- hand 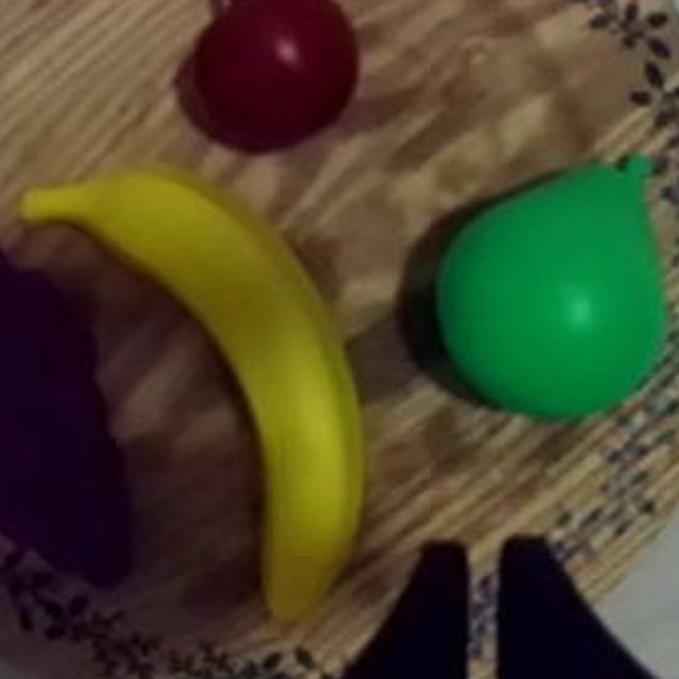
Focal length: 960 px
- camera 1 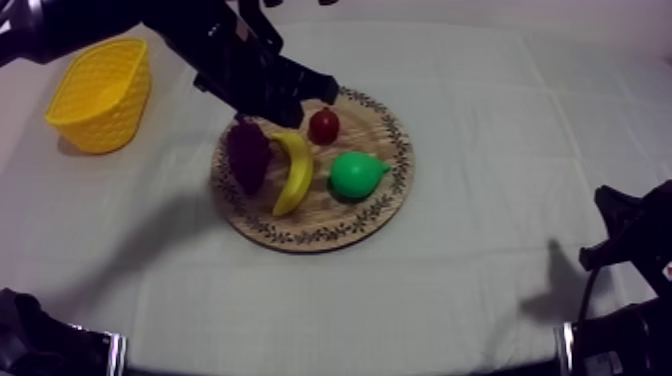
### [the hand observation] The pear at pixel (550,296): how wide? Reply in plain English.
The breadth of the pear at pixel (550,296) is about 6.6 centimetres.

